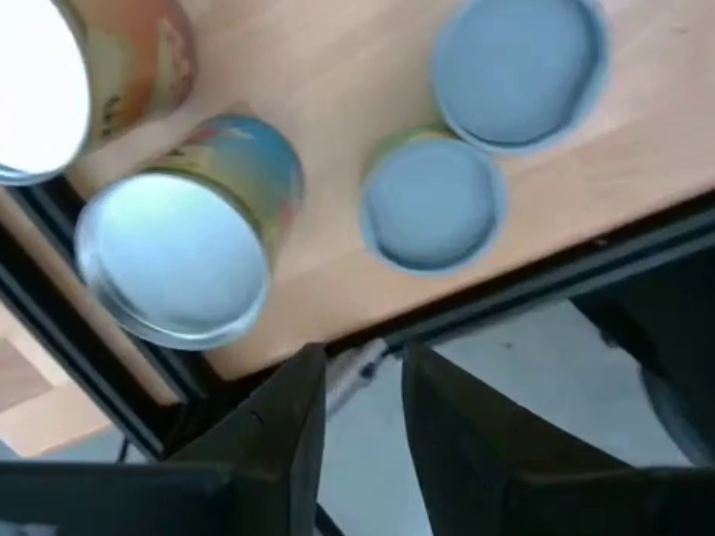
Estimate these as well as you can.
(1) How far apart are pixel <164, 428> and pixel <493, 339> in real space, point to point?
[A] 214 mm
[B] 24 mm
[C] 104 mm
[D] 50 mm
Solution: [A] 214 mm
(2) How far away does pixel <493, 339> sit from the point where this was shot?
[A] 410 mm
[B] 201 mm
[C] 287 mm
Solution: [C] 287 mm
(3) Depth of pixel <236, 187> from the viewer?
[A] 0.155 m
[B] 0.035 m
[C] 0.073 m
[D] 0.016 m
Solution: [A] 0.155 m
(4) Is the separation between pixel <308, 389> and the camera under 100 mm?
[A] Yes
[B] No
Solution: [A] Yes
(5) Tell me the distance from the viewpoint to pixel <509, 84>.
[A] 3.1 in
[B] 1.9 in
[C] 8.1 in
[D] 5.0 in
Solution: [C] 8.1 in
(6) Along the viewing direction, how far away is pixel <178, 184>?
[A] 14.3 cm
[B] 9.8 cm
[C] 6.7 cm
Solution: [A] 14.3 cm
